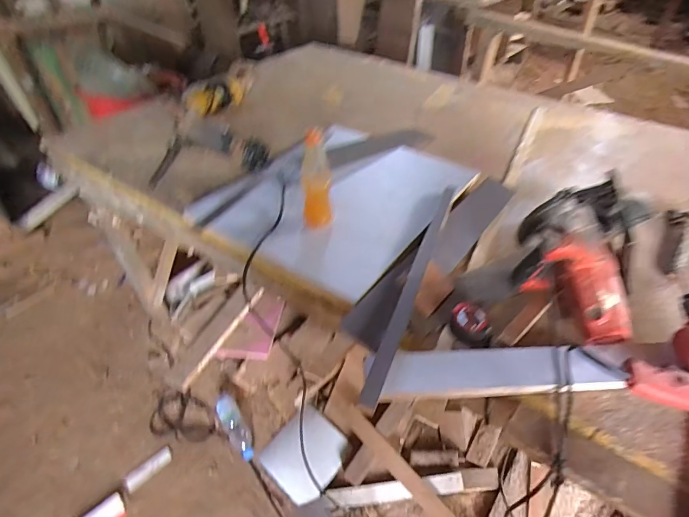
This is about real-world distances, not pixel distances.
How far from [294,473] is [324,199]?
943mm

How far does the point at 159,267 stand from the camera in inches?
65.62

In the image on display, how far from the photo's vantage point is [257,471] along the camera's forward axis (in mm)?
1362

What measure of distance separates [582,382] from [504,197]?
0.513m

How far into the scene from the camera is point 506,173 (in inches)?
41.93

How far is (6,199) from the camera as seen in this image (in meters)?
2.292

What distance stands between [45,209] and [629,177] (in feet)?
8.906

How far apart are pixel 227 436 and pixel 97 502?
418 mm

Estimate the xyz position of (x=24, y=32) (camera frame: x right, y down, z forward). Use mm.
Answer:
(-1570, -1114, 2174)

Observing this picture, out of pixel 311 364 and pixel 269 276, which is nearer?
pixel 269 276

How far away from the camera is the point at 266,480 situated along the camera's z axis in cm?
133.9

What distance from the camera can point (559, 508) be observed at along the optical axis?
3.772ft

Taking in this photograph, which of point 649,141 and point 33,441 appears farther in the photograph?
point 33,441

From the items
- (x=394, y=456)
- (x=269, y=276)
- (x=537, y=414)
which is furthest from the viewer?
(x=394, y=456)

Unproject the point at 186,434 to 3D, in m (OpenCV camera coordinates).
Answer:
(-0.527, 0.594, 1.450)

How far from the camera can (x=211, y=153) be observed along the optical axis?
1.074 m

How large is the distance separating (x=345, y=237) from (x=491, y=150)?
556 mm

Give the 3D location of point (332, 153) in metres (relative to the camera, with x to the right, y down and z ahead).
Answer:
(-0.031, -0.292, 1.166)

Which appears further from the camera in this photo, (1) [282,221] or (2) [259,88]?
(2) [259,88]

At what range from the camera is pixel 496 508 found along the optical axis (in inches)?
46.60

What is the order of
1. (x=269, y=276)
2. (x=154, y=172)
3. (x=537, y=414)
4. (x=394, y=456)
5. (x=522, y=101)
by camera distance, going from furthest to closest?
(x=522, y=101) → (x=394, y=456) → (x=154, y=172) → (x=269, y=276) → (x=537, y=414)

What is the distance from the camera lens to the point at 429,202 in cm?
91.6

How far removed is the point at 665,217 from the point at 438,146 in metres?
0.585
